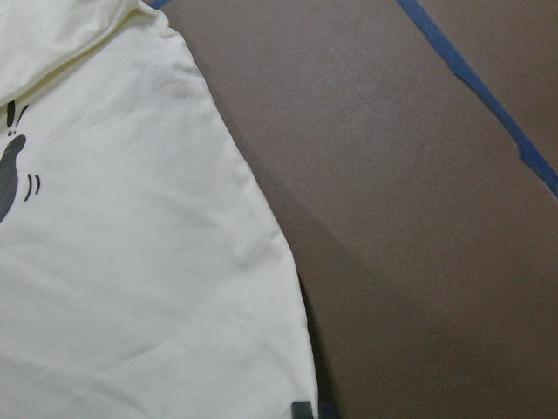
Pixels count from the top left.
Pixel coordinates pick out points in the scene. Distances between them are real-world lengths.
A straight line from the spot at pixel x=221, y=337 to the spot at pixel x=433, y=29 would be 23.1cm long.
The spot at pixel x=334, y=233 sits 23.5cm from the camera.
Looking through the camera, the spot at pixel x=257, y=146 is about 26.8cm away.
